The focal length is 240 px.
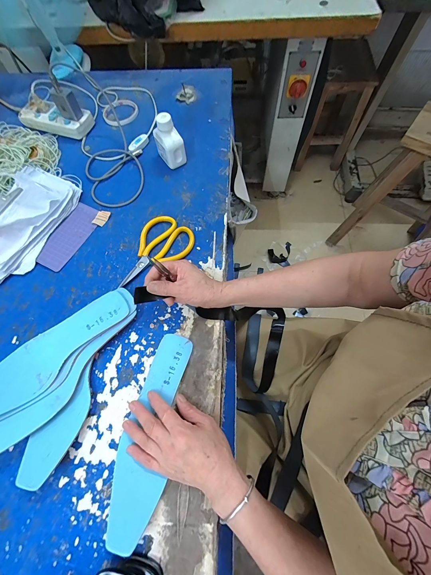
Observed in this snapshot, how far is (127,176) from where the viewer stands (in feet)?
1.756

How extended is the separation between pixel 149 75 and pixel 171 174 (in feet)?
1.225

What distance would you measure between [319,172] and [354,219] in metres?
0.506

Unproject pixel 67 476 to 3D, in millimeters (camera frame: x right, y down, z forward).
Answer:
(-203, 259, 335)

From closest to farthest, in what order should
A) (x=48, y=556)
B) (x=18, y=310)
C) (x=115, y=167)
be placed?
(x=48, y=556), (x=18, y=310), (x=115, y=167)

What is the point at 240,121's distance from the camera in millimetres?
1377

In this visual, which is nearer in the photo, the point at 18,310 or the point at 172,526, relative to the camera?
the point at 172,526

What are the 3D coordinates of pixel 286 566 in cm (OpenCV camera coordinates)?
(7.7, 30.1, 26.4)

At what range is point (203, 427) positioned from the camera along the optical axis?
1.062 ft

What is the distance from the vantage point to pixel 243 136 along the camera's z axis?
1.493 metres

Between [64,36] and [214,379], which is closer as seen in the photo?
[214,379]

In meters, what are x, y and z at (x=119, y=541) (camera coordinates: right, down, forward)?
(-0.110, 0.289, 0.278)

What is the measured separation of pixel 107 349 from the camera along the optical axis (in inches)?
15.74

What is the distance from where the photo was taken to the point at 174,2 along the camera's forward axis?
658mm

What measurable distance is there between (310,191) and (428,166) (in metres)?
0.564

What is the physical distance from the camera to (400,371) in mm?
212

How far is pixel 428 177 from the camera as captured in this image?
1262 mm

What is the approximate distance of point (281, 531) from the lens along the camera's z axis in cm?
27.9

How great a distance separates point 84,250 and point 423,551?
559 millimetres

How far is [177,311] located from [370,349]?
282mm

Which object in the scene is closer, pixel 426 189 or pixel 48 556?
pixel 48 556

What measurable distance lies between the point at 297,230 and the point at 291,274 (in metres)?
0.992

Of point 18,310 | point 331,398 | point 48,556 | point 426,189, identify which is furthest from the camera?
point 426,189
